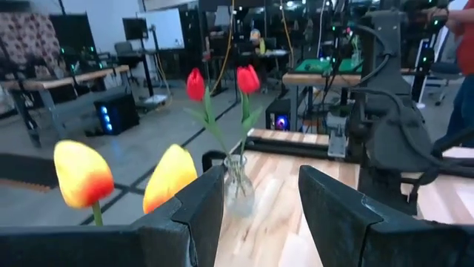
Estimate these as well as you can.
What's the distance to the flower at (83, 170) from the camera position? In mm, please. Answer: 150
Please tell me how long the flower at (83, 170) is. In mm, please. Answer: 43
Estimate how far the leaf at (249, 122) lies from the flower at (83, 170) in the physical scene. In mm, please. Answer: 318
